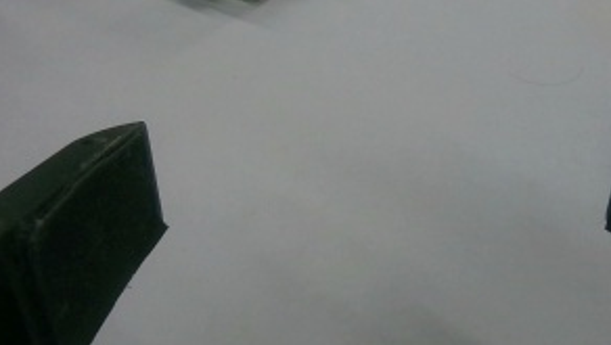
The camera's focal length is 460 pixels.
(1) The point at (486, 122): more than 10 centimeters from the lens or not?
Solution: Yes.
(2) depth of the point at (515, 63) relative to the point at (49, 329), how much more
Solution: About 14.8 centimeters.
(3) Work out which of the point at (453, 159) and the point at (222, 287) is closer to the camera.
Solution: The point at (222, 287).
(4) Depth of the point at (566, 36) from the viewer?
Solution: About 22.2 centimeters.
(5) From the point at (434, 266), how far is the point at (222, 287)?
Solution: About 6.9 centimeters.
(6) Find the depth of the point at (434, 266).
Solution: About 14.8 centimeters.
